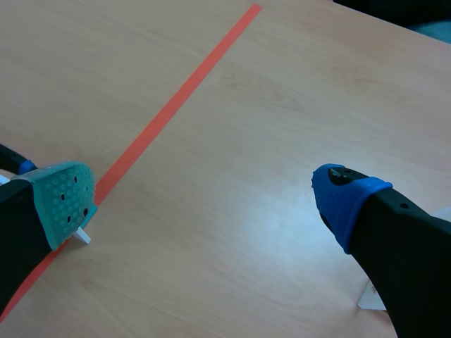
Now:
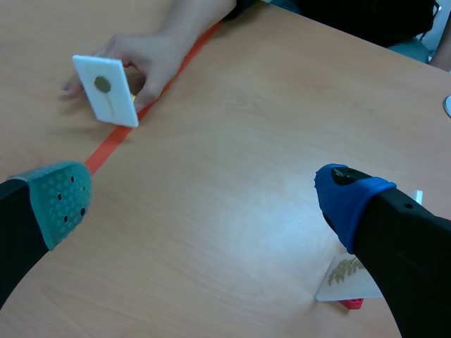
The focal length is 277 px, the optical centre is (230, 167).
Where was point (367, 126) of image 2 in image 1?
[413, 122]
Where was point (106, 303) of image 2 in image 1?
[143, 299]
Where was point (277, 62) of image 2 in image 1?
[315, 53]
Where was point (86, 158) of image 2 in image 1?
[121, 151]
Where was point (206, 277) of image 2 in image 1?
[243, 277]
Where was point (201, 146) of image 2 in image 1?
[236, 141]
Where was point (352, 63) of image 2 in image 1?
[396, 53]
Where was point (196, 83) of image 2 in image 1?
[231, 75]
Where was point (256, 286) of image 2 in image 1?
[295, 289]
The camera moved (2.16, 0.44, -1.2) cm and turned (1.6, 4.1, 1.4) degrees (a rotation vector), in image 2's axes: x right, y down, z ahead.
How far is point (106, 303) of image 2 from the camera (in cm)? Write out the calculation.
Same point in image 1: (143, 299)
Lens distortion: small
Without the rotation = (143, 299) rotated by (-1.6, -4.1, -1.4) degrees = (123, 315)
Parallax in x = 123 - 106 = 17 px
Pixels from centre = 123 - 230 = -107 px
Depth = (focal length * move right - pixels from centre * move ahead) / parallax = (277 * 2.16 - (-107) * (-1.2)) / 17 = (598.32 - 128.4) / 17 = 469.92 / 17 = 27.6 cm
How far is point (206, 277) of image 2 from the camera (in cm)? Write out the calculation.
Same point in image 1: (243, 277)
Lens distortion: small
Without the rotation = (243, 277) rotated by (-1.6, -4.1, -1.4) degrees = (226, 286)
Parallax in x = 226 - 206 = 20 px
Pixels from centre = 226 - 230 = -4 px
Depth = (focal length * move right - pixels from centre * move ahead) / parallax = (277 * 2.16 - (-4) * (-1.2)) / 20 = (598.32 - 4.8) / 20 = 593.52 / 20 = 29.7 cm
